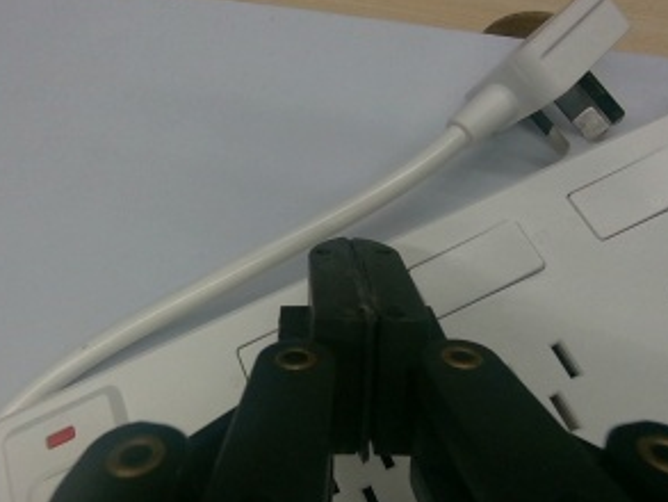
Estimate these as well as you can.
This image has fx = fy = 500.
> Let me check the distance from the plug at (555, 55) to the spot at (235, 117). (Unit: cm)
10 cm
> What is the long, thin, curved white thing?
A power cable
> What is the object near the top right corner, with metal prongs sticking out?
A white electrical plug
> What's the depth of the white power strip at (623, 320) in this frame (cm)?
11 cm
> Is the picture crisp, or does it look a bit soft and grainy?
It looks a bit soft and grainy, with rather dull lighting.
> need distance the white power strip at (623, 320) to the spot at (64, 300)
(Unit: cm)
15 cm
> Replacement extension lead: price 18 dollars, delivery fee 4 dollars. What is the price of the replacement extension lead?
The replacement extension lead is priced at 18 dollars.
